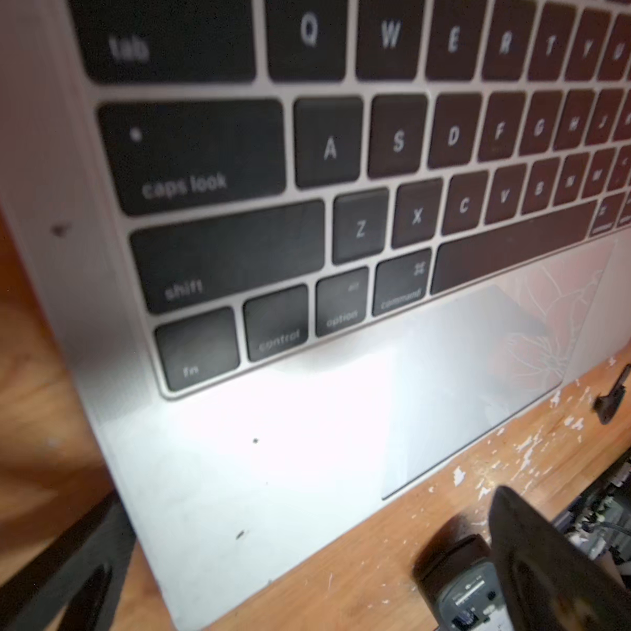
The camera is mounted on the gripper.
forward TCP travel left to the laptop at (x=345, y=213) (centimetres):
2.2
wrist cam up-down from the gripper axis to the laptop at (x=345, y=213) (centimetres; use signs: + is down):
-6.8
L/R offset from the fingertips to the laptop at (x=345, y=213) (centimetres; count right as positive):
0.9
